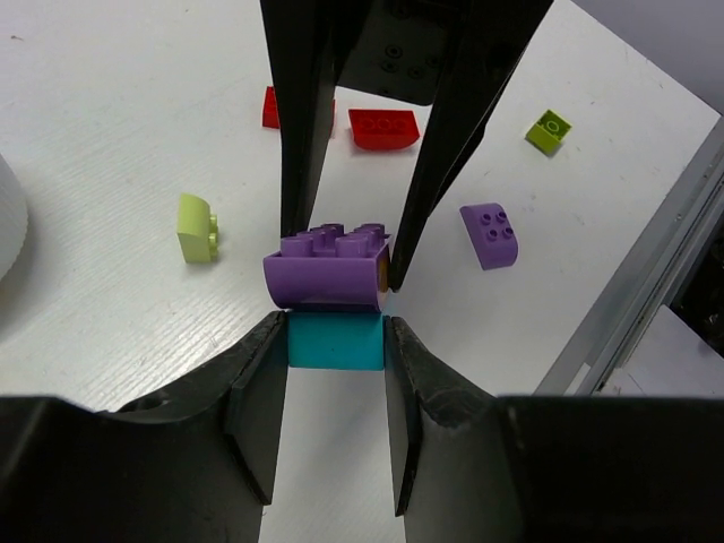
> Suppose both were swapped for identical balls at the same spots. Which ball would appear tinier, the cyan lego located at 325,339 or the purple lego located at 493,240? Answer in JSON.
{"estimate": "the purple lego"}
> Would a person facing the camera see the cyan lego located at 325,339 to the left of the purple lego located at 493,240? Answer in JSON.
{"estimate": "no"}
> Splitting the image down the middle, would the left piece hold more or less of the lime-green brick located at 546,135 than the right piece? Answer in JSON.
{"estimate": "less"}
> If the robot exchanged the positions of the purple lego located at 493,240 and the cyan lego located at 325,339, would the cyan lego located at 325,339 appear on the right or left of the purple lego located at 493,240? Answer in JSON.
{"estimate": "right"}
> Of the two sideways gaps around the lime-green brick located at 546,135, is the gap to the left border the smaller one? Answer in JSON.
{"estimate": "no"}
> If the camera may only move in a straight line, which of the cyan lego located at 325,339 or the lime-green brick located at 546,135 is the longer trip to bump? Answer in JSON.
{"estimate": "the lime-green brick"}
